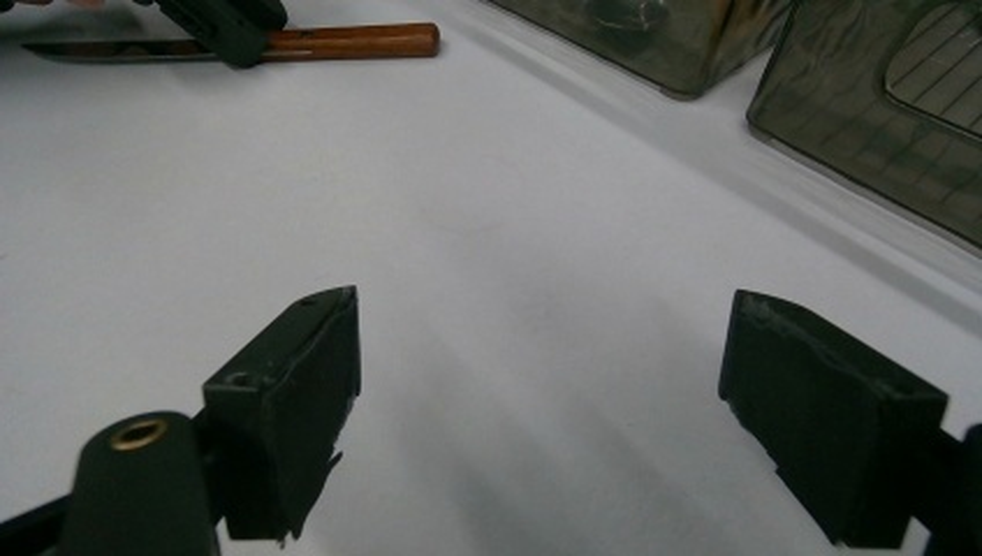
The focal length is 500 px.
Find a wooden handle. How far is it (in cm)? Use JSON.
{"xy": [411, 40], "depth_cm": 23.0}
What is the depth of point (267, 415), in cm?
6.2
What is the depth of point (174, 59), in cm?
24.0
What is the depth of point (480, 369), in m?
0.139
